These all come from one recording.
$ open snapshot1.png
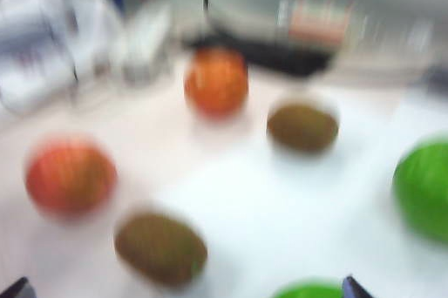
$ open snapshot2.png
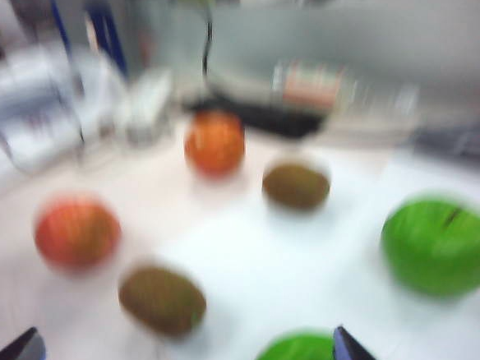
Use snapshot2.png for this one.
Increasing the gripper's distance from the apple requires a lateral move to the left.
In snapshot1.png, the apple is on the right.
